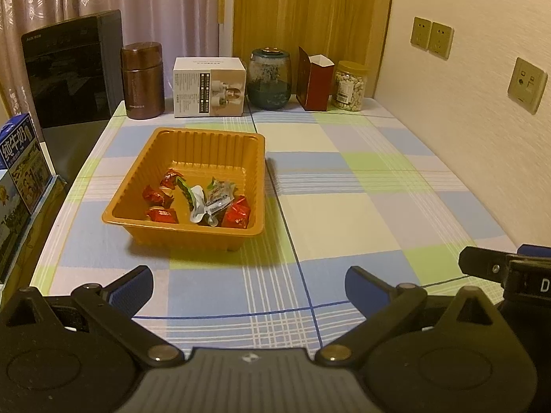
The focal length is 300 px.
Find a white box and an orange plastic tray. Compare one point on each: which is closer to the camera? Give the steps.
White box: at (210, 87), depth ≈ 70.6 cm
Orange plastic tray: at (202, 140), depth ≈ 55.8 cm
Compare the depths: 55.8 < 70.6
Closer: orange plastic tray
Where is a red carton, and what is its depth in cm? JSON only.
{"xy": [314, 80], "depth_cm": 75.0}
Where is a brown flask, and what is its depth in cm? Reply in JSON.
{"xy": [142, 81], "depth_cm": 67.7}
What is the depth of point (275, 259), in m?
0.407
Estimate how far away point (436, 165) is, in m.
0.629
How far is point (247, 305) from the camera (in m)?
0.347
